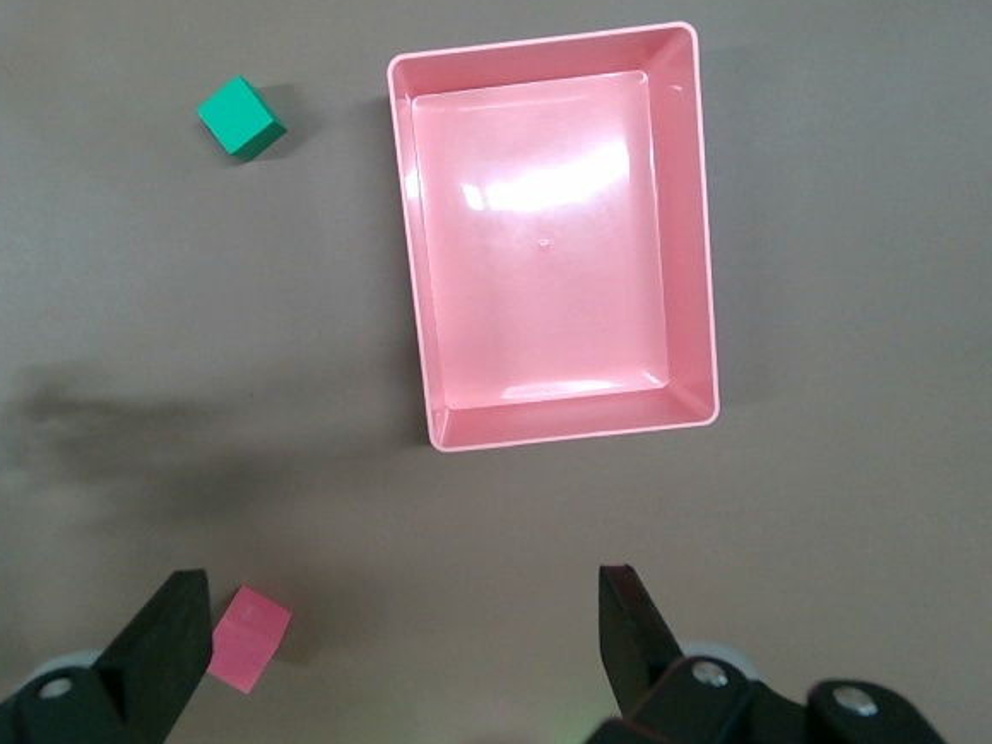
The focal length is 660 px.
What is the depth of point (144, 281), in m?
0.641
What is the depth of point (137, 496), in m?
0.674
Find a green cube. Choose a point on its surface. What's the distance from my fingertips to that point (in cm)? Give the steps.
Where the fingertips would meet: pixel (405, 577), depth ~ 16.4 cm
Green cube: pixel (242, 117), depth ~ 57.0 cm
Ahead = object depth - fingertip depth = 57.0 - 16.4 = 40.6 cm
Right of the fingertips ~ -16.8 cm
Down from the fingertips ~ -24.9 cm
Straight-line distance = sqrt(ahead**2 + right**2 + down**2) = sqrt(40.6**2 + (-16.8)**2 + (-24.9)**2) = 50.5 cm
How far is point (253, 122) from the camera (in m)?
0.570
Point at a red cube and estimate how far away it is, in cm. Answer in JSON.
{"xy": [248, 638], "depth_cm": 62.7}
